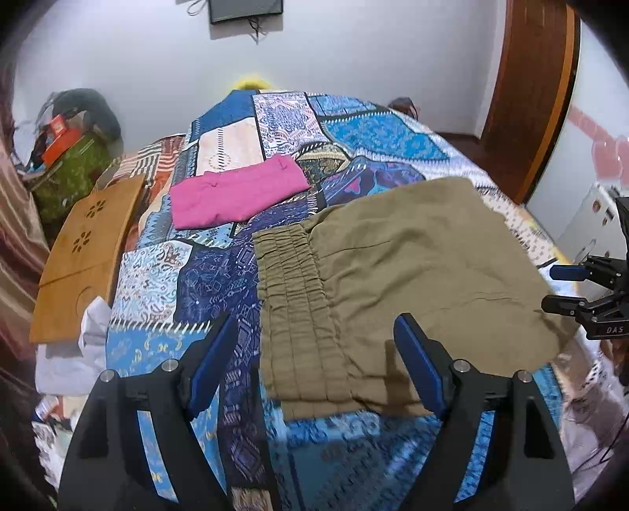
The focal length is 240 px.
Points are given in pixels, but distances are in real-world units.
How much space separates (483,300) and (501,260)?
0.110m

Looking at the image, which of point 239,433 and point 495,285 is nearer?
point 239,433

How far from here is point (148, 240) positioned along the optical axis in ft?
1.075

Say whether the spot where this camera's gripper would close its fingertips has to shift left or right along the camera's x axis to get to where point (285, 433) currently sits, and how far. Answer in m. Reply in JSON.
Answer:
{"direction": "left", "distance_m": 0.020}

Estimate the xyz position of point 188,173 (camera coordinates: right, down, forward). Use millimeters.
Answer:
(-304, -189, 494)

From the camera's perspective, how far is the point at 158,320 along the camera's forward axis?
24.1 centimetres

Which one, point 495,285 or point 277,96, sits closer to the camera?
point 495,285

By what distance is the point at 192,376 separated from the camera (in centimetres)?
6.5

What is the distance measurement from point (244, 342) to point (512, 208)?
532 mm

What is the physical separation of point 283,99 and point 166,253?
0.580m

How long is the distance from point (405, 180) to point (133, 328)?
44.8cm

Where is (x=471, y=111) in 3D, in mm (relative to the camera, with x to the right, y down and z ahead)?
(1490, -1356, 1655)

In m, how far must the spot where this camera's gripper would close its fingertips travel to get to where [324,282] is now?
0.063

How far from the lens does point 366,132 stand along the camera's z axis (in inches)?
20.44

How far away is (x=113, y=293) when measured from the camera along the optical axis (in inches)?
13.06

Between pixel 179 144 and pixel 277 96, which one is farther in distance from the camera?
pixel 179 144

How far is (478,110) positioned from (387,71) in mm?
1165

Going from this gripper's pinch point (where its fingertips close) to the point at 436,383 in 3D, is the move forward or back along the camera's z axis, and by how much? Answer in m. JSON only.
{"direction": "back", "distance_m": 0.067}

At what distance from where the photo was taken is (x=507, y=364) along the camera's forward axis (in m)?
0.134

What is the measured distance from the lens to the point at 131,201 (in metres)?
0.486

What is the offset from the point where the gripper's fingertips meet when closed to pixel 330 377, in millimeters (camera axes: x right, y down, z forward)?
(9, 43, 7)

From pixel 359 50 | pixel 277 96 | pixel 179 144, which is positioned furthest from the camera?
pixel 359 50

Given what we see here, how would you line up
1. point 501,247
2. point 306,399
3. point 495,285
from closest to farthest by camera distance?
point 306,399, point 495,285, point 501,247

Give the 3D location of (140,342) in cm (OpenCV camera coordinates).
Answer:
(-21.0, 10.6, 21.7)

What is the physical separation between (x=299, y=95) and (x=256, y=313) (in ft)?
2.361

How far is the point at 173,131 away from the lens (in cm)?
119.3

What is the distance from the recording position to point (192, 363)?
7.1 centimetres
